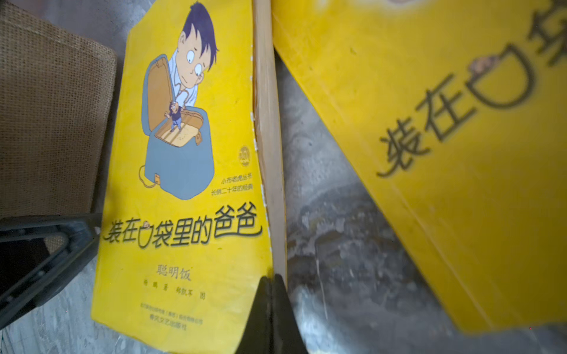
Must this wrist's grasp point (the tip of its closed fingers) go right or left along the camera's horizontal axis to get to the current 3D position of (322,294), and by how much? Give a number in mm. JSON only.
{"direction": "right", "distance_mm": 24}

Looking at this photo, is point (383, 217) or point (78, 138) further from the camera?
point (78, 138)

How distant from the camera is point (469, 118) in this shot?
7.1 cm

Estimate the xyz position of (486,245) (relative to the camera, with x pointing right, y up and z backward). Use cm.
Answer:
(7.3, -2.3, -6.8)

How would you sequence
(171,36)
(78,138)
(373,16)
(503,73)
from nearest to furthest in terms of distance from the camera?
1. (503,73)
2. (373,16)
3. (171,36)
4. (78,138)

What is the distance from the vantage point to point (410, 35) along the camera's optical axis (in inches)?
3.24

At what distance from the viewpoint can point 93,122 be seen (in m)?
0.208

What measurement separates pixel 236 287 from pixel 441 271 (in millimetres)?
89

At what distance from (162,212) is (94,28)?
296 mm

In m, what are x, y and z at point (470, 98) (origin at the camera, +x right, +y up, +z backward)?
(0.072, 0.026, -0.072)

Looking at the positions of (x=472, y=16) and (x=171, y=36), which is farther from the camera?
(x=171, y=36)

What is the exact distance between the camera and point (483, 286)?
68mm

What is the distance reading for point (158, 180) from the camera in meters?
0.150

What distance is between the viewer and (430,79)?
3.08 inches

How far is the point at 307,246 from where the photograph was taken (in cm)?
10.4

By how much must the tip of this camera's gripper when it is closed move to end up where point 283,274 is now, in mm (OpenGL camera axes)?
(5, 5, -2)

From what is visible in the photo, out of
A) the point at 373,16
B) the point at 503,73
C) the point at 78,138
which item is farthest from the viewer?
the point at 78,138

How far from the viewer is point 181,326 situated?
0.117m

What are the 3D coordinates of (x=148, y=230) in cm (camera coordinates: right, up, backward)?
(-9.1, -3.8, -14.6)

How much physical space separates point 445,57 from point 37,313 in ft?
1.901

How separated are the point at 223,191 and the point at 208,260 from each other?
0.038m

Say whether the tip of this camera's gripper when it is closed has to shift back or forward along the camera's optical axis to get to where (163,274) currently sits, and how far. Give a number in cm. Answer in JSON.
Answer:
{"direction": "forward", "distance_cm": 3.6}

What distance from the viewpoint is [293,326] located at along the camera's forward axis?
64 millimetres

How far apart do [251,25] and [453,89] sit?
0.102 metres

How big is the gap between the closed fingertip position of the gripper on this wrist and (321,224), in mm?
37

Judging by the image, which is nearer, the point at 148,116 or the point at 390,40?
the point at 390,40

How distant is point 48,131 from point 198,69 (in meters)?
0.166
